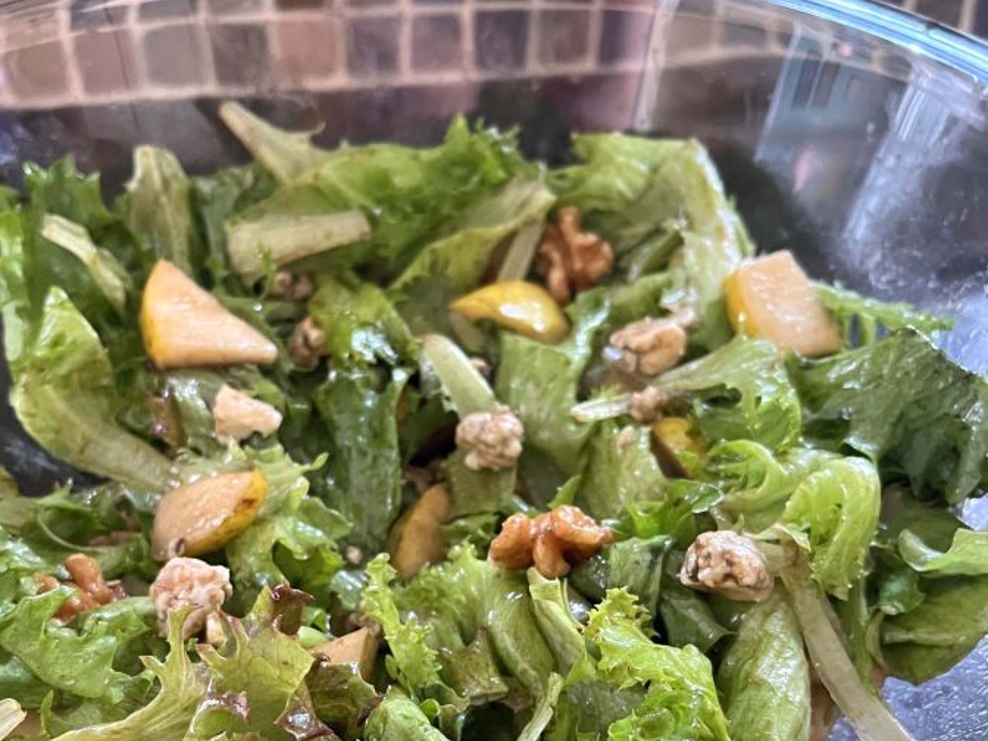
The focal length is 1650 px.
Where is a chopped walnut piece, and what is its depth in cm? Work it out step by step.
Position in the image: (549, 541)
Edge pixels: (490, 550), (610, 531)
Apparent size = √((610 - 490)² + (550 - 531)²) = 121 px
Real size ≈ 2.4 cm
Distance from the camera = focal length × real size / apparent size = 1650 × 2.4 / 121 = 32.7 cm
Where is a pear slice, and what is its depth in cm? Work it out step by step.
Position in the image: (194, 325)
Edge pixels: (144, 297), (269, 363)
Apparent size = √((269 - 144)² + (363 - 297)²) = 141 px
Real size ≈ 3.2 cm
Distance from the camera = focal length × real size / apparent size = 1650 × 3.2 / 141 = 37.4 cm
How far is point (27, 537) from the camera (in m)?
0.34
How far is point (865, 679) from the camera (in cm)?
31.6
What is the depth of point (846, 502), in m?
0.32
